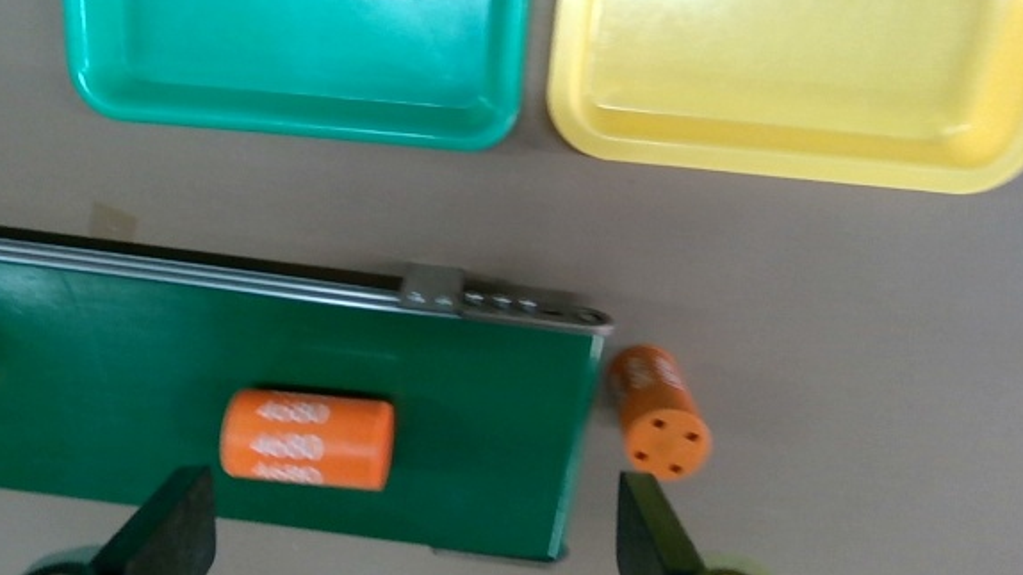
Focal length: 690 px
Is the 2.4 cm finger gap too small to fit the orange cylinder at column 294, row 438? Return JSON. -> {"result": true}
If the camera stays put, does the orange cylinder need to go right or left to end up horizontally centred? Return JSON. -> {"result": "right"}
